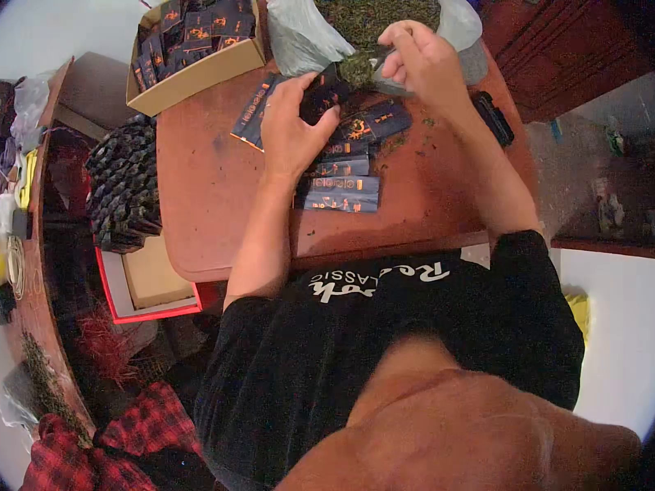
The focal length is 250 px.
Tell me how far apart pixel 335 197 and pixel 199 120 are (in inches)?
11.66

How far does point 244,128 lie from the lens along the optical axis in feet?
1.232

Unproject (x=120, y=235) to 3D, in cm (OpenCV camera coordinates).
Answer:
(-51.6, -2.5, 47.5)

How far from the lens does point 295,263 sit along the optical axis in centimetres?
41.2

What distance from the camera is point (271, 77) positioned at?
0.352m

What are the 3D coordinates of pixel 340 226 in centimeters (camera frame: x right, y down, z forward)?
(2.0, -2.9, 39.5)

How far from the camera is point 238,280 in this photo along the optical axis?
0.358 metres

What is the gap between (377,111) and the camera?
34.8 centimetres

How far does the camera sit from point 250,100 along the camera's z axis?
368 millimetres

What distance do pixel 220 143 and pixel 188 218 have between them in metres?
0.148

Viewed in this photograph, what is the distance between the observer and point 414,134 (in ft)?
1.239

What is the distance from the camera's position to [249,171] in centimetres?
38.8

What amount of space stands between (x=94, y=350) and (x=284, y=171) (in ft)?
3.498

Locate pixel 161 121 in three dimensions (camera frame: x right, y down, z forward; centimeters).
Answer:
(-34.3, -26.1, 39.4)

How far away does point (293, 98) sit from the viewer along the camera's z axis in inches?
10.29
